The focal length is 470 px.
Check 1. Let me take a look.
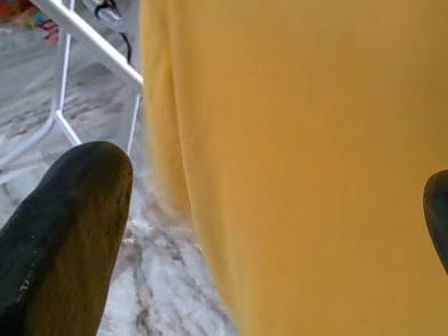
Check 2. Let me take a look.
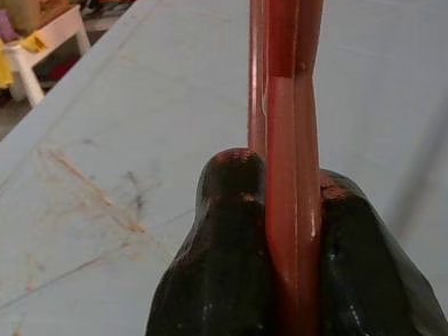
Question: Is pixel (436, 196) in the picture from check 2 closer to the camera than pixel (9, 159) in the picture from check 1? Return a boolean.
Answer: True

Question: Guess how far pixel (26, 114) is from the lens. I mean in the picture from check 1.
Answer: About 133.0 cm.

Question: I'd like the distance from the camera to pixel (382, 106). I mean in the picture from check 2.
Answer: About 30.5 cm.

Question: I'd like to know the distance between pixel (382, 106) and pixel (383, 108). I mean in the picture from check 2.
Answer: About 0.2 cm.

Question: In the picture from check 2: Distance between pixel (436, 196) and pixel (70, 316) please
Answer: About 18.4 cm.

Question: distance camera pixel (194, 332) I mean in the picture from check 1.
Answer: About 84.3 cm.

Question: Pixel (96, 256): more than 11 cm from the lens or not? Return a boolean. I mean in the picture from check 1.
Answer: False

